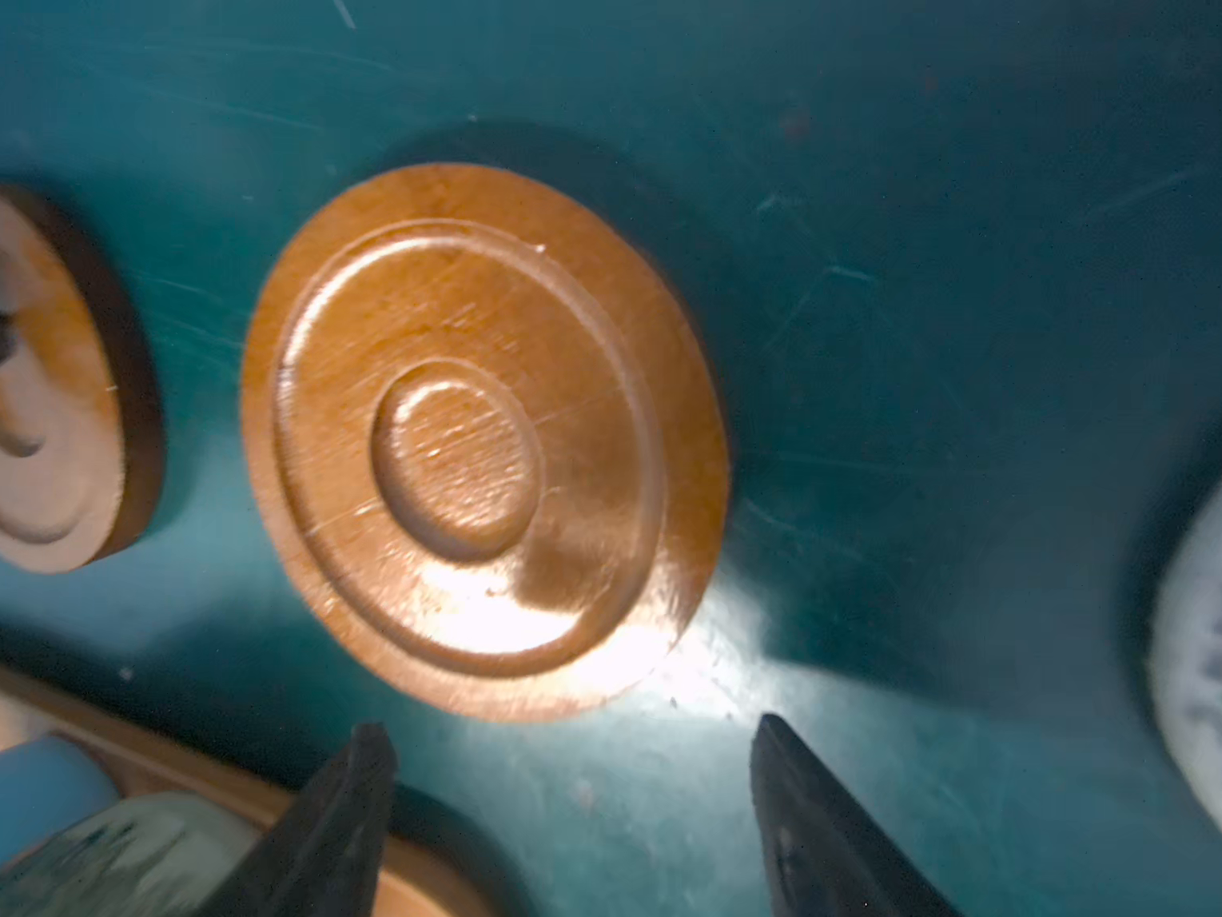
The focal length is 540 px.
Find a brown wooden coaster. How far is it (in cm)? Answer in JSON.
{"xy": [487, 457], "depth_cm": 11.0}
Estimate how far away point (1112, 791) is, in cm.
9.2
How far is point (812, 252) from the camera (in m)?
0.089
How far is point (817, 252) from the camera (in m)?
0.089
